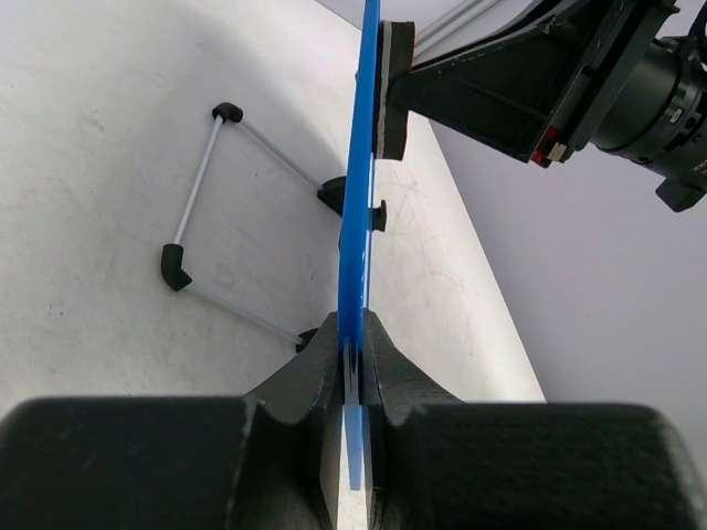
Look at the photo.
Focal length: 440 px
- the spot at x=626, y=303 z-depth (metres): 0.70
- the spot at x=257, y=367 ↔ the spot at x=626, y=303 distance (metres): 0.67
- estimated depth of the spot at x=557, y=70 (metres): 0.22
